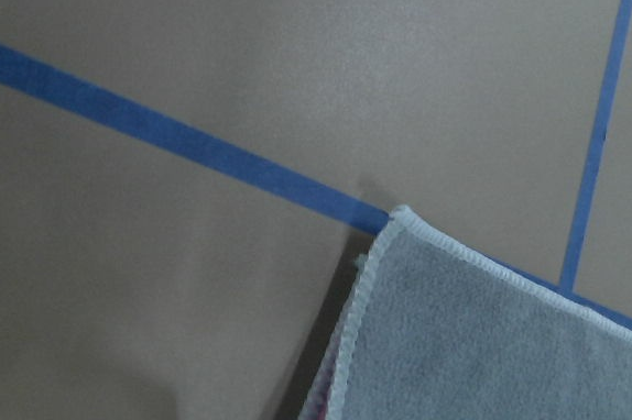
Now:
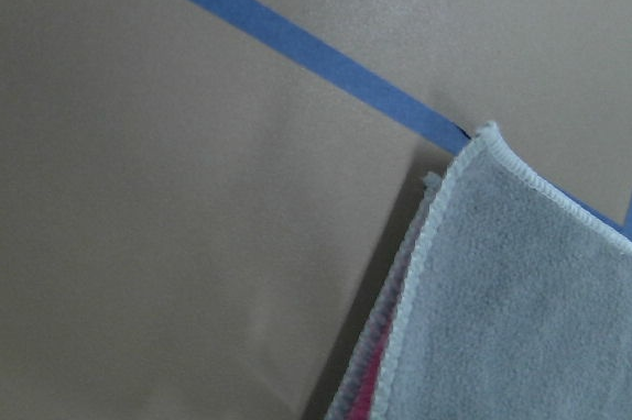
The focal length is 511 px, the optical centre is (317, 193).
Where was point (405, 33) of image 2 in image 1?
[328, 133]
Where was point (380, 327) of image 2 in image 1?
[318, 406]
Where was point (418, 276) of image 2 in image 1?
[351, 355]
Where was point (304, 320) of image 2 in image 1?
[244, 411]
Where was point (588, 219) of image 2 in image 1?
[521, 282]
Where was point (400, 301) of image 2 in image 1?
[333, 381]
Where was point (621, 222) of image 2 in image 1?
[556, 281]
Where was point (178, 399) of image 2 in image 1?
out of view
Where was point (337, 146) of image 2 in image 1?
[267, 245]
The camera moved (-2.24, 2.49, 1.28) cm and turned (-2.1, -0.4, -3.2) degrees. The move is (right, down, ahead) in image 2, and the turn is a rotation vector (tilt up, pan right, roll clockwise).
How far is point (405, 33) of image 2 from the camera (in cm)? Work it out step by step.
Match in image 1: (328, 133)
Lens distortion: small
Corrected for the turn = (328, 133) rotated by (2.1, 0.4, 3.2) degrees = (336, 115)
Disparity in y = 115 - 33 = 82 px
Pixels from centre = 115 - 193 = -78 px
Depth = (focal length * move down - pixels from centre * move ahead) / disparity = (511 * 2.49 - (-78) * 1.28) / 82 = (1272.39 - (-99.84)) / 82 = 1372.23 / 82 = 16.7 cm
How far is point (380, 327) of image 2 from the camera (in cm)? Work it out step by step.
Match in image 1: (318, 406)
Lens distortion: small
Corrected for the turn = (318, 406) rotated by (2.1, 0.4, 3.2) degrees = (310, 384)
Disparity in x = 310 - 380 = -70 px
Pixels from centre = 310 - 317 = -7 px
Depth = (focal length * move right - pixels from centre * move ahead) / disparity = (511 * (-2.24) - (-7) * 1.28) / (-70) = (-1144.64 - (-8.96)) / (-70) = -1135.68 / (-70) = 16.2 cm
